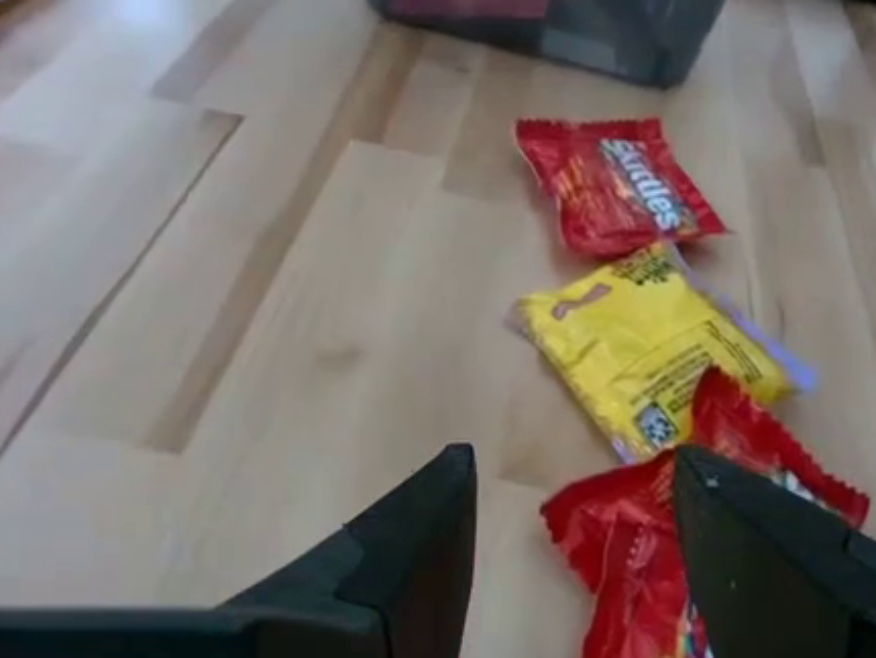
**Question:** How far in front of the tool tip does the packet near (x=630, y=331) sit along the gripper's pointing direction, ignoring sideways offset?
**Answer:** Close to 11 centimetres.

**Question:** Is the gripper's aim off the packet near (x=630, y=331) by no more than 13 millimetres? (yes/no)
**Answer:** No

